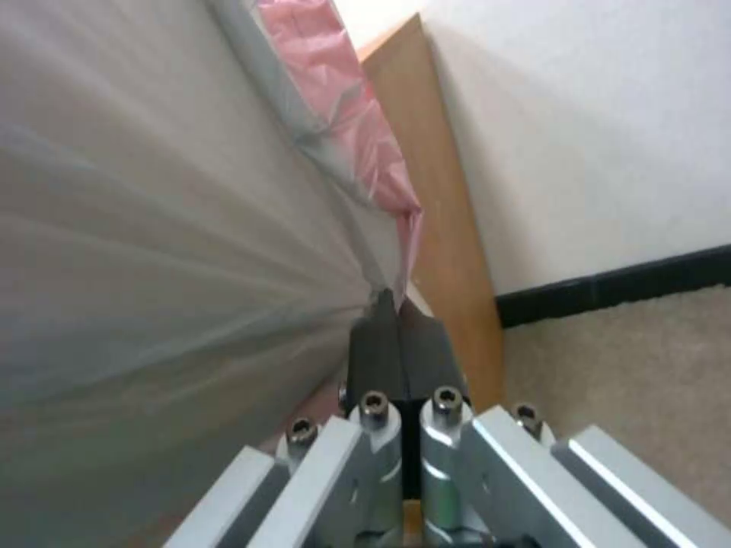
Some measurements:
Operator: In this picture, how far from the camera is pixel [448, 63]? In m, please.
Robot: About 0.543m.
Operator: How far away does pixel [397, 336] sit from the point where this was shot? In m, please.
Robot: About 0.124m.
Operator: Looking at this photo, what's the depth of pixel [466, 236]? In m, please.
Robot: About 0.575m.
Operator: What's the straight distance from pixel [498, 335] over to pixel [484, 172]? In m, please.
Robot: About 0.231m.
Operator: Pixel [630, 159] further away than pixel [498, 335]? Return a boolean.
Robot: False
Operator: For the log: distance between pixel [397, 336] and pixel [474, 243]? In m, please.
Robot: About 0.521m.
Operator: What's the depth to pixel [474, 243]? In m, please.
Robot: About 0.614m.
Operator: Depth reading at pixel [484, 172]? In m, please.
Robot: About 0.597m.
